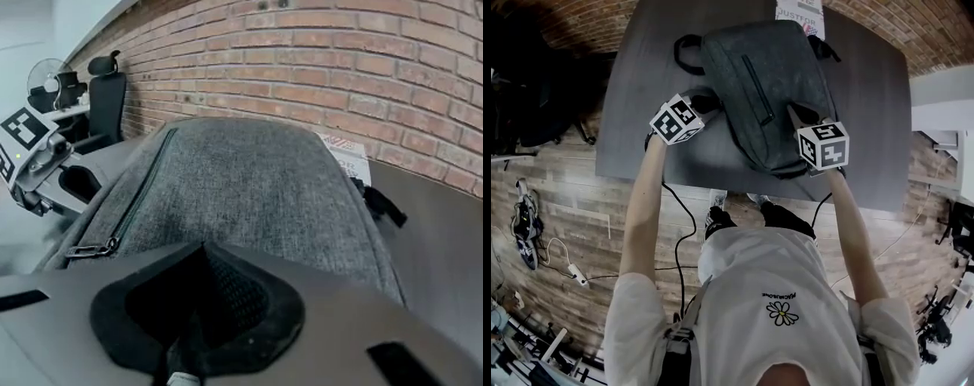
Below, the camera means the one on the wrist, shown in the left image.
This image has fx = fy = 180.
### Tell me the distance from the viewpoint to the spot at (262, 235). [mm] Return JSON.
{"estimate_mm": 131}

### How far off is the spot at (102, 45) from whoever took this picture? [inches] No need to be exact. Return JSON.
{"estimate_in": 35}

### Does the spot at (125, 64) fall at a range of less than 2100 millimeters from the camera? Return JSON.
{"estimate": true}

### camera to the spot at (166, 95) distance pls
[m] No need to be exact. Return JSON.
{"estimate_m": 0.80}

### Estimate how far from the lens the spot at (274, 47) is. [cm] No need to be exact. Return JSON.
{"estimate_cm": 45}

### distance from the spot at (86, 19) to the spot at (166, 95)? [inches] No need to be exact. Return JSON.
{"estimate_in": 45}

